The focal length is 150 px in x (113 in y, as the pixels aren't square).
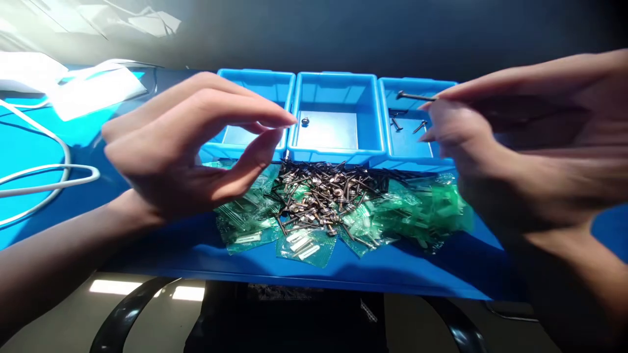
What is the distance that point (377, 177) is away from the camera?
185mm

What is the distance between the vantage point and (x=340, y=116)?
8.85 inches

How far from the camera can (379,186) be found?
6.87 inches

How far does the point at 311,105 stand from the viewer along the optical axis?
0.801 ft

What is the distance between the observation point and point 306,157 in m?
0.195

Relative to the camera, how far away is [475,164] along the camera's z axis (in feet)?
0.276

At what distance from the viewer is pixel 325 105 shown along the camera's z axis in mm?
241

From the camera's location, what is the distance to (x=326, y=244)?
0.164m

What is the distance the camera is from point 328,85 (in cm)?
20.7
